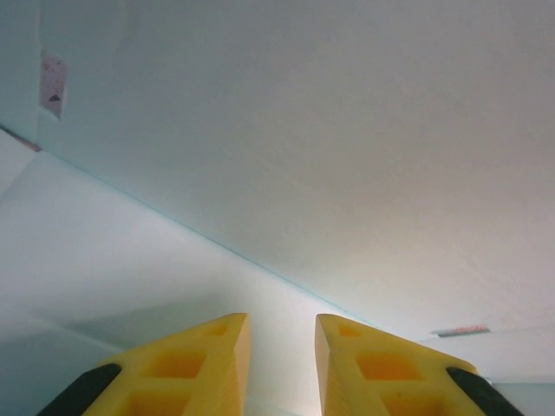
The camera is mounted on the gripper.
How far into the scene is the spot at (322, 302), counting from the camera, in meters?
Answer:
0.119 m
From where this photo was taken, how far away is the spot at (202, 256), in meters?
Answer:
0.100 m
Tell me the distance from the viewpoint to the spot at (355, 270). Use meters.
Answer:
0.099 m
How far off is the spot at (390, 156) from whoever took this picture, in meters?
Answer:
0.064 m
